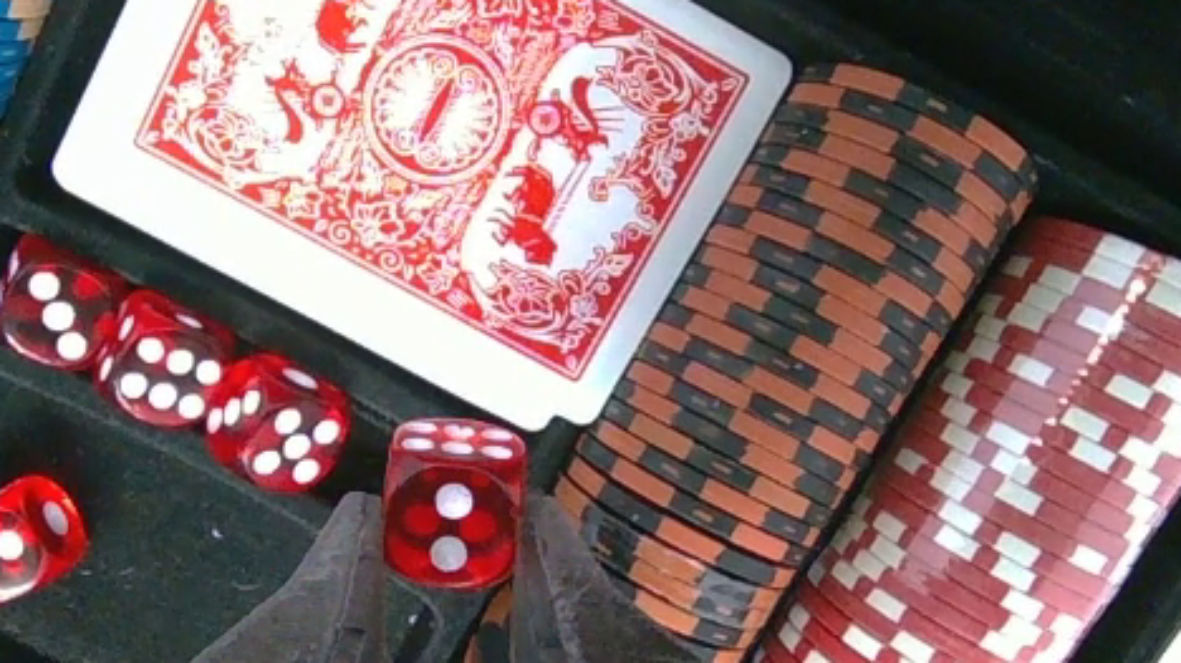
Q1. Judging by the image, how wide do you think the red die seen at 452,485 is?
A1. 1.7 centimeters.

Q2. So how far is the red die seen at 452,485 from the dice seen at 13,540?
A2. 9.0 centimeters.

